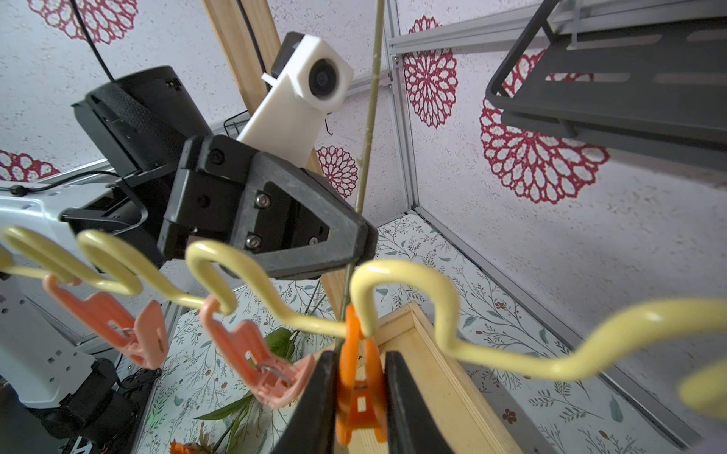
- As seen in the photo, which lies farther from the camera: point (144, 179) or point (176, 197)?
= point (144, 179)
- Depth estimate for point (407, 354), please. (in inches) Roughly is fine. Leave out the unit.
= 17
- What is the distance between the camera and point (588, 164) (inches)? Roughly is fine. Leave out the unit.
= 13
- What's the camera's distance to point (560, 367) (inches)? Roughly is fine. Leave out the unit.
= 3
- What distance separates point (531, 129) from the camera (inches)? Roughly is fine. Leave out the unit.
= 10
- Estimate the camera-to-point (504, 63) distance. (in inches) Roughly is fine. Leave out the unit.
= 11
